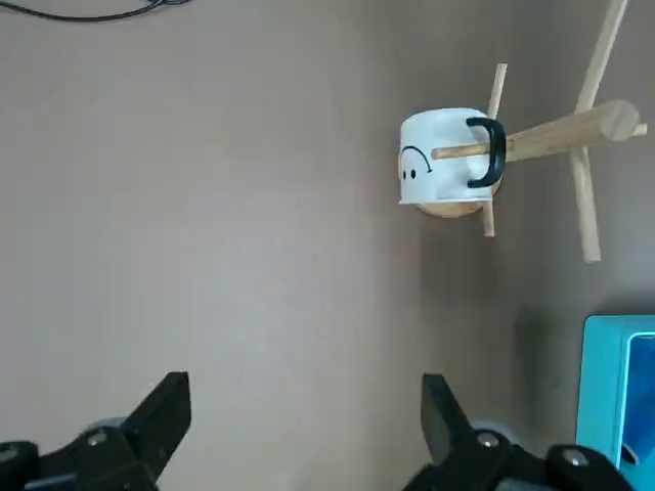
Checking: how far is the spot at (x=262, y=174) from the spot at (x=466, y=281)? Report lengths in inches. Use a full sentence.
The distance from the spot at (x=262, y=174) to the spot at (x=466, y=281) is 13.4in.
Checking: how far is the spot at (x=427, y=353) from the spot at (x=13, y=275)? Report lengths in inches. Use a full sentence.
The distance from the spot at (x=427, y=353) to the spot at (x=13, y=275) is 25.0in.
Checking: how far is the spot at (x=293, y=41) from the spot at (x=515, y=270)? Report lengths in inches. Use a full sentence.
The distance from the spot at (x=293, y=41) to the spot at (x=515, y=270) is 18.2in.
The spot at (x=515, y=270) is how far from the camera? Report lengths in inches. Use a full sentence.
The estimated depth of the spot at (x=515, y=270) from the camera is 23.4in.
